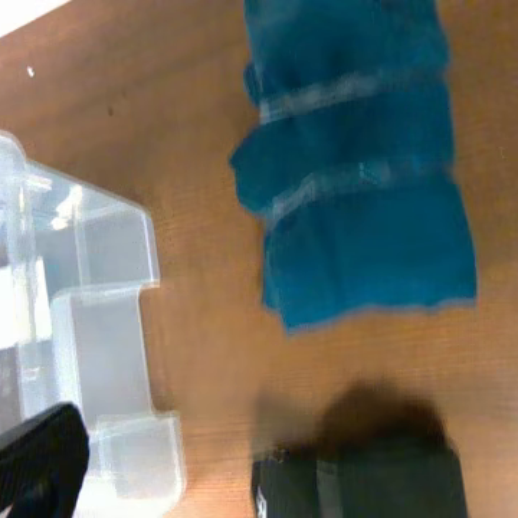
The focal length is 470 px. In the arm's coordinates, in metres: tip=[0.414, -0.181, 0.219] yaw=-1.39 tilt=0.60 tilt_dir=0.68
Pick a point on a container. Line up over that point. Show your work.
Container: at (6, 360)
Spot straight below the gripper: (415, 339)
Gap right in the image ~ -0.373 m
Gap up in the image ~ -0.032 m
Image right, in the arm's axes = (cos(yaw), sin(yaw)) = (cos(-1.39), sin(-1.39)) = (0.180, -0.984)
Image up, in the arm's axes = (-sin(yaw), cos(yaw)) = (0.984, 0.180)
Move = gap right * image right + gap up * image up = -0.373 * (0.180, -0.984) + (-0.032) * (0.984, 0.180) = (-0.099, 0.361) m
New position = tip + move = (0.414, -0.181) + (-0.099, 0.361) = (0.315, 0.180) m
Length of the move = sqrt((-0.099)**2 + 0.361**2) = 0.374 m
Lined up before moving (within 0.02 m)? 0.374 >= 0.02, so no
